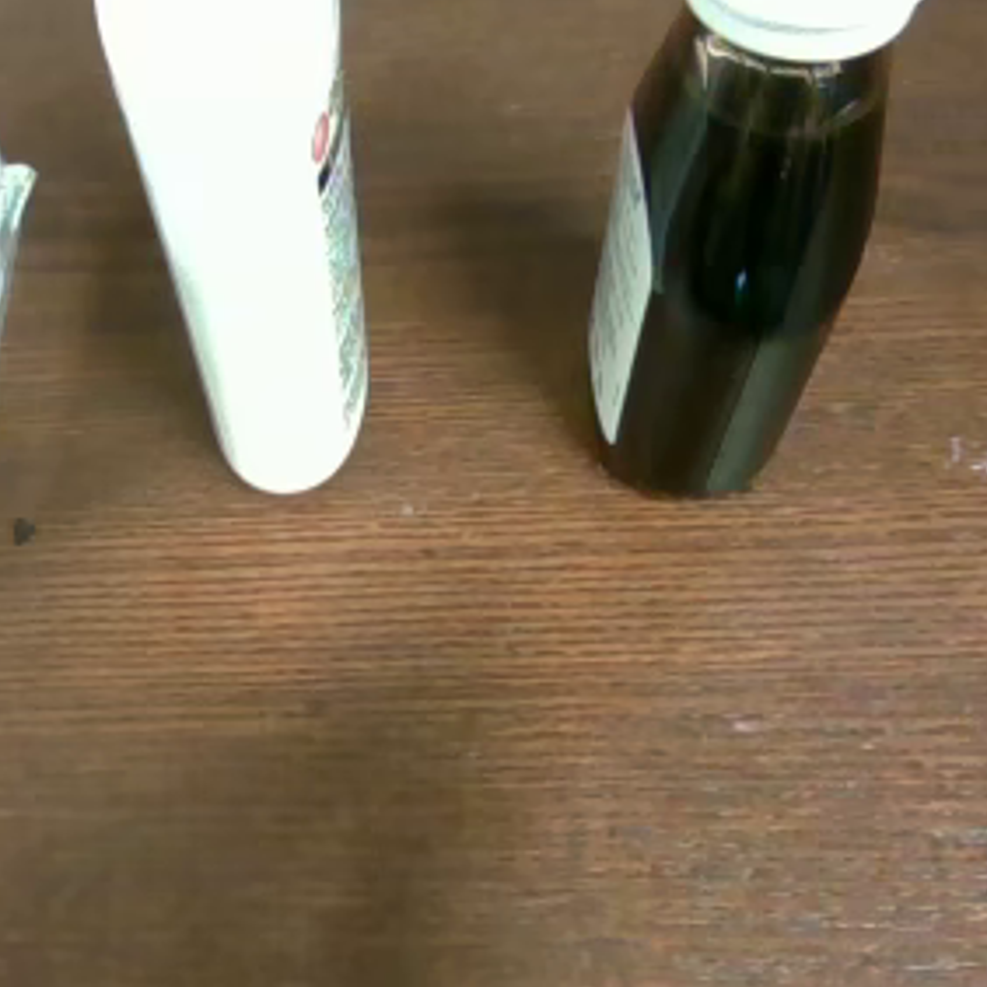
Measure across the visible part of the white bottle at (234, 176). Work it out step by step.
Physical size ≈ 2.8 cm
Endpoints: (149, 188), (350, 162)
Apparent size = √((350 − 149)² + (188 − 162)²) = 203 px
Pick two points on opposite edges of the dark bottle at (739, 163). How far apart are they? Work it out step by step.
Physical size ≈ 3.5 cm
Endpoints: (627, 131), (873, 201)
Apparent size = √((873 − 627)² + (201 − 131)²) = 256 px
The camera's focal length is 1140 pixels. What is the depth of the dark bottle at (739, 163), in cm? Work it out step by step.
Depth = focal length × physical size ÷ apparent size = 1140 × 3.5 ÷ 256 = 15.6 cm
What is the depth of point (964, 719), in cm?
18.7
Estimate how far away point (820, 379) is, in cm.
22.3
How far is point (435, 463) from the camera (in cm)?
21.8
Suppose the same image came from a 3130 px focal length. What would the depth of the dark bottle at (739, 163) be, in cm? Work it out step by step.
Depth = focal length × physical size ÷ apparent size = 3130 × 3.5 ÷ 256 = 42.8 cm
